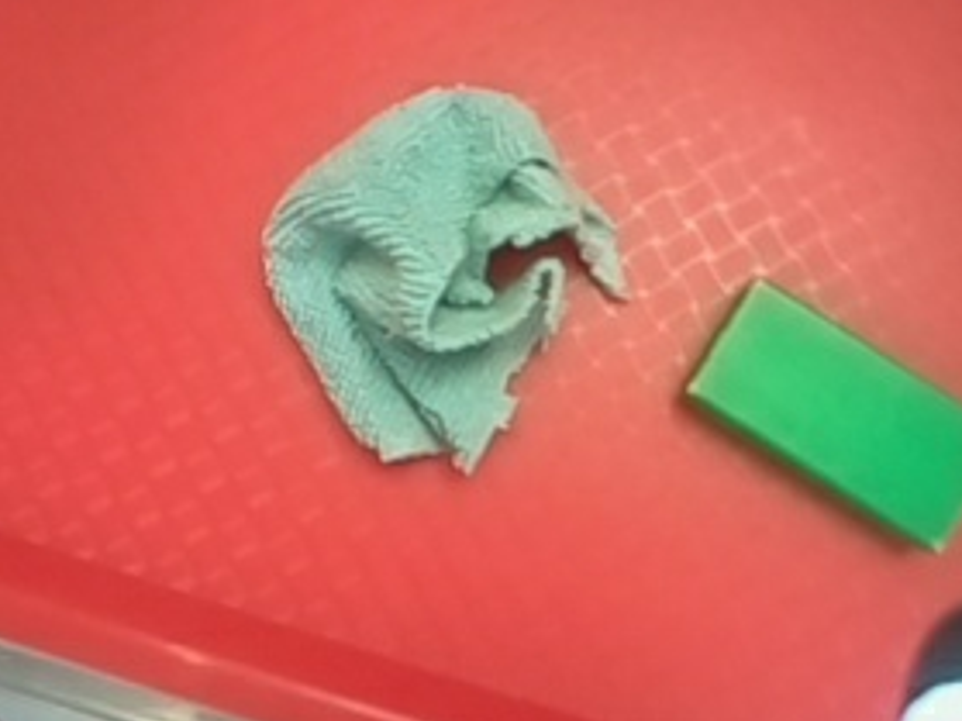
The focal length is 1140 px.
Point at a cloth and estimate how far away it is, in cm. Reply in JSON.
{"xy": [443, 270], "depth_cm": 21.9}
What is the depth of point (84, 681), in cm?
24.6
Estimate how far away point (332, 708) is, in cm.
23.2
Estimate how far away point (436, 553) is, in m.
0.24
